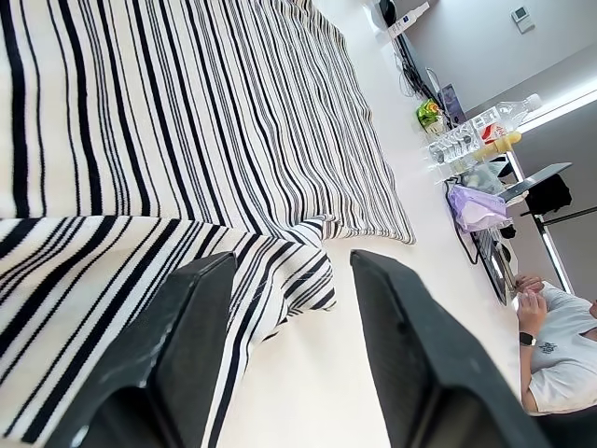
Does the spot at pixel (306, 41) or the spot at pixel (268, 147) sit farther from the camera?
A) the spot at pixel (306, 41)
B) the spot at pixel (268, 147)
A)

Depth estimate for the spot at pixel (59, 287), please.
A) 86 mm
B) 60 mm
A)

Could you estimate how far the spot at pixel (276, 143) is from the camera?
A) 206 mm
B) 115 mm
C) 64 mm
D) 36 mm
A)

